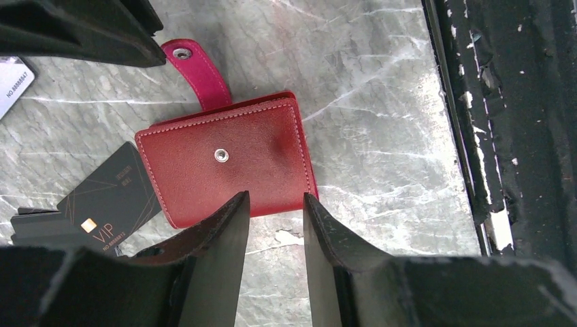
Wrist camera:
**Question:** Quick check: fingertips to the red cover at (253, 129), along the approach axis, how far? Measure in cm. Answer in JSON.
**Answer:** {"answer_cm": 5}

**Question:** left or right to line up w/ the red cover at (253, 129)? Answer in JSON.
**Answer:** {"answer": "left"}

